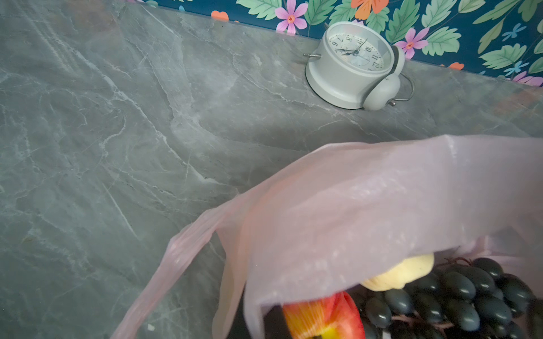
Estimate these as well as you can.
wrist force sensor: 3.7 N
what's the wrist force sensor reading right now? the wrist force sensor reads 3.7 N.
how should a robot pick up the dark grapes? gently, with a light grip so they don't get squashed
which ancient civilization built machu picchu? the inca
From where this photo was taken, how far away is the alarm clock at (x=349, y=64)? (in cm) 24 centimeters
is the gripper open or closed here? i can't tell, since the gripper's fingers aren't clearly visible in the photo.
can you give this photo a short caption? bag of fruit near a small clock
